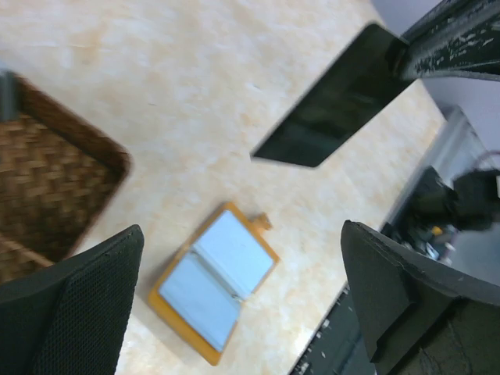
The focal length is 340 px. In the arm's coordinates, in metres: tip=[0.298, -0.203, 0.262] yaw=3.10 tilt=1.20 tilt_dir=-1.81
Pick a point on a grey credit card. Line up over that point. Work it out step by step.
Grey credit card: pixel (357, 87)
Going straight down, the gripper lands at: (139, 261)
Error right in the picture ~ 0.040 m
Error up in the picture ~ 0.066 m
Picture right, in the arm's axes = (cos(yaw), sin(yaw)) = (cos(3.10), sin(3.10)) = (-0.999, 0.042)
Picture up, in the arm's axes = (-sin(yaw), cos(yaw)) = (-0.042, -0.999)
Move = error right * picture right + error up * picture up = 0.040 * (-0.999, 0.042) + 0.066 * (-0.042, -0.999) = (-0.043, -0.064) m
Goal = tip + move = (0.298, -0.203) + (-0.043, -0.064) = (0.255, -0.267) m
Distance to move = sqrt((-0.043)**2 + (-0.064)**2) = 0.077 m
Lined up before the move (within 0.02 m)? 0.077 >= 0.02, so no
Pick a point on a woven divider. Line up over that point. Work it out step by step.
Woven divider: pixel (21, 220)
Going straight down, the gripper lands at: (139, 261)
Error right in the picture ~ -0.111 m
Error up in the picture ~ 0.032 m
Picture right, in the arm's axes = (cos(yaw), sin(yaw)) = (cos(3.10), sin(3.10)) = (-0.999, 0.042)
Picture up, in the arm's axes = (-sin(yaw), cos(yaw)) = (-0.042, -0.999)
Move = error right * picture right + error up * picture up = -0.111 * (-0.999, 0.042) + 0.032 * (-0.042, -0.999) = (0.110, -0.037) m
Goal = tip + move = (0.298, -0.203) + (0.110, -0.037) = (0.408, -0.240) m
Distance to move = sqrt(0.110**2 + (-0.037)**2) = 0.116 m
Lined up before the move (within 0.02 m)? 0.116 >= 0.02, so no
